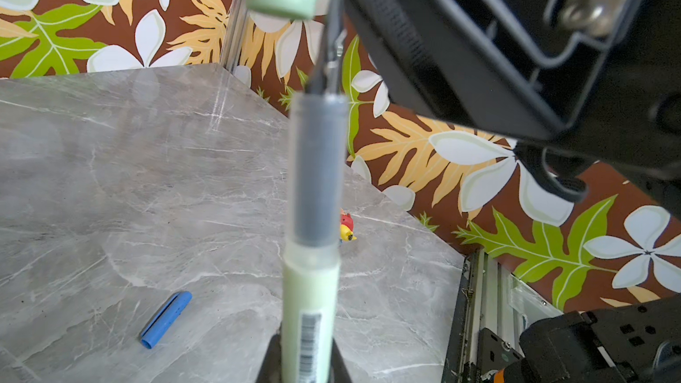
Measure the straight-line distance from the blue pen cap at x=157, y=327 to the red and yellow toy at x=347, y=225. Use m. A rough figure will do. They're about 0.28m apart.
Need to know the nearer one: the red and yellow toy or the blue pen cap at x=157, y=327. The blue pen cap is in front.
